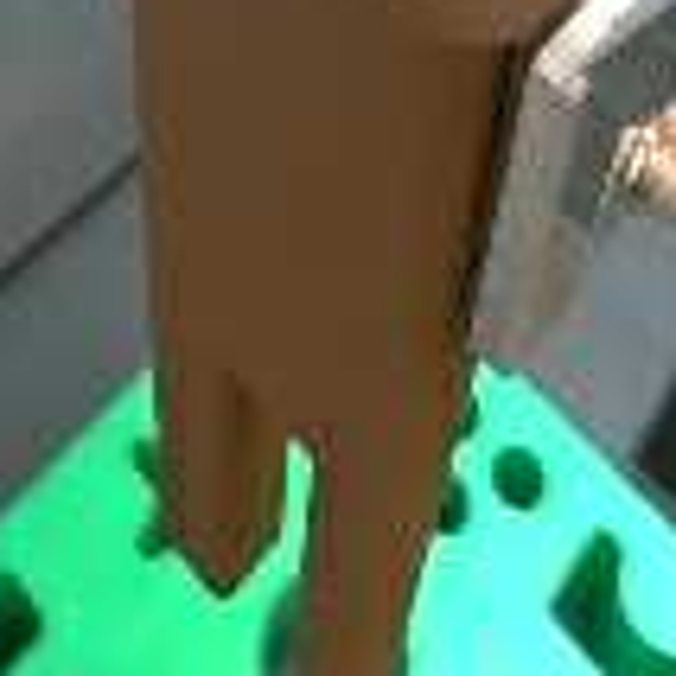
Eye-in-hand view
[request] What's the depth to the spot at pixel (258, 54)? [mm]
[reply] Approximately 141 millimetres
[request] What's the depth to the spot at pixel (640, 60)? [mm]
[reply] Approximately 109 millimetres
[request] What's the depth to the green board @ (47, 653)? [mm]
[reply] Approximately 336 millimetres
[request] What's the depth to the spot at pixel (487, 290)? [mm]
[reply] Approximately 139 millimetres
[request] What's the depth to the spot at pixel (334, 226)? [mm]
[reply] Approximately 146 millimetres
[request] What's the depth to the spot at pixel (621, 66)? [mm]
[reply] Approximately 111 millimetres
